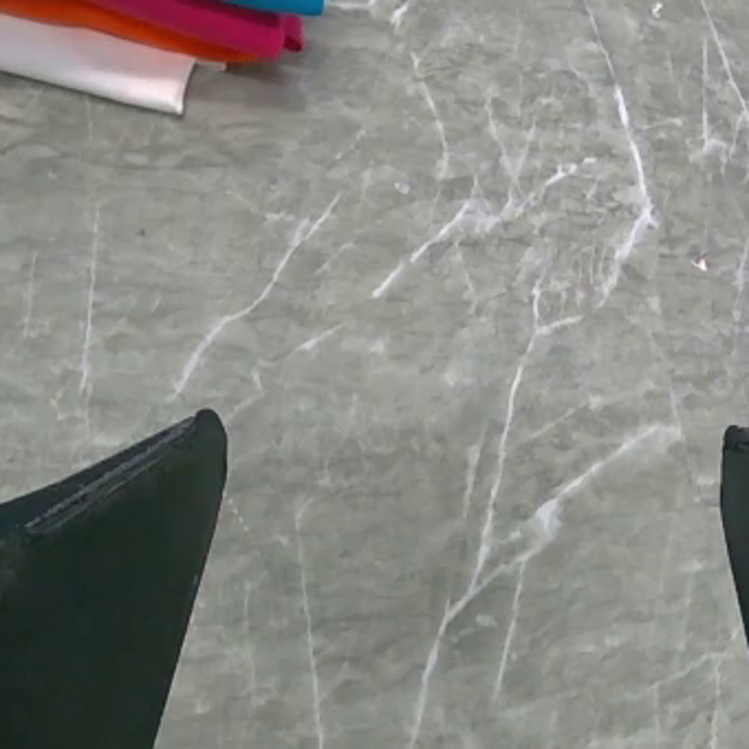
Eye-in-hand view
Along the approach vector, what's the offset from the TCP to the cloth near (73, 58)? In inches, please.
Approximately 10.3 in.

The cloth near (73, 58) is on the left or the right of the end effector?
Left.

